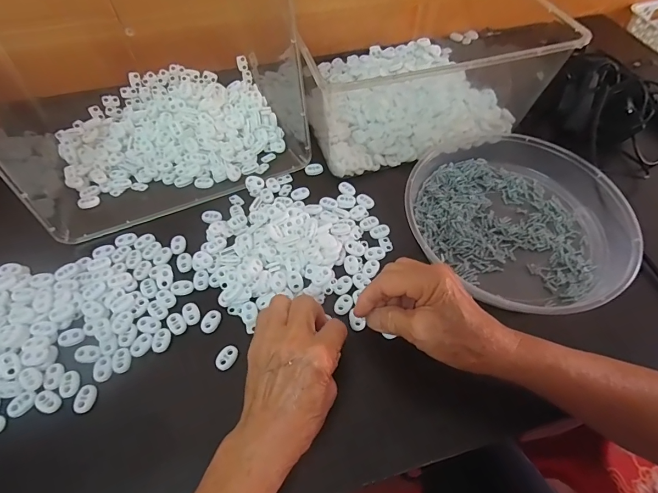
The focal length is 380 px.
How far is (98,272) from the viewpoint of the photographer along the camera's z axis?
1.285 feet

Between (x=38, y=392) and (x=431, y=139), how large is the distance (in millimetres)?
480

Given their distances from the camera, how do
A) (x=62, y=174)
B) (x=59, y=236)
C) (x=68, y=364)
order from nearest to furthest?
(x=68, y=364) → (x=59, y=236) → (x=62, y=174)

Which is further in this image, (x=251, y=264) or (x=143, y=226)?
(x=143, y=226)

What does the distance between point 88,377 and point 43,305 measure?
0.09m

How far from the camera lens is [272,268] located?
39.0cm

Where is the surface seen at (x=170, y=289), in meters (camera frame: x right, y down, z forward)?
(-0.160, 0.043, 0.387)

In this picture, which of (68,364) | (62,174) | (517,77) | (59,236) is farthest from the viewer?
(517,77)

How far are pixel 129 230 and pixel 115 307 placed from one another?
98 millimetres

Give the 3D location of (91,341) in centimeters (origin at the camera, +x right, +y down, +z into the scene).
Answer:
(-21.9, 8.7, 35.4)

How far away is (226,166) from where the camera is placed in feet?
1.54

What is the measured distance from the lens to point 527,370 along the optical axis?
27.1 cm

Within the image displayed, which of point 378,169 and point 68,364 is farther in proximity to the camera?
point 378,169

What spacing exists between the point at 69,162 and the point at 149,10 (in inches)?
9.74

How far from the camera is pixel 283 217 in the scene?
1.397 feet

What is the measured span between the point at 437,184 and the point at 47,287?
1.425 ft

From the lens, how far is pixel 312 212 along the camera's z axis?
0.44 meters

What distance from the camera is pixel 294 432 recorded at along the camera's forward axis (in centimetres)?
26.4

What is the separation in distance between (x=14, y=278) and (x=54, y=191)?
0.12 metres

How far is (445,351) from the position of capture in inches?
10.98

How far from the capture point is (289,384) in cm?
27.4

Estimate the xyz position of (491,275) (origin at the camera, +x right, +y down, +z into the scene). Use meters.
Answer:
(0.171, 0.030, 0.403)

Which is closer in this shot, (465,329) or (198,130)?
(465,329)
